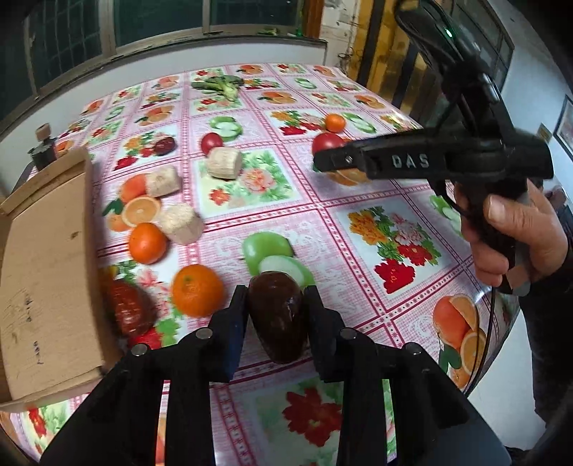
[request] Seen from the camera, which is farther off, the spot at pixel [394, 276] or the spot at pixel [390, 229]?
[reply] the spot at pixel [390, 229]
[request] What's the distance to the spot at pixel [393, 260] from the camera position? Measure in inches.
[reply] 7.0 inches
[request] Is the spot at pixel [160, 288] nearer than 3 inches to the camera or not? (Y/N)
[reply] N
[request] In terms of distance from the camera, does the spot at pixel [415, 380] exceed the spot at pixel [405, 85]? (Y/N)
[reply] N
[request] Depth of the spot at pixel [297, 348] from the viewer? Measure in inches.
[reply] 3.8 inches
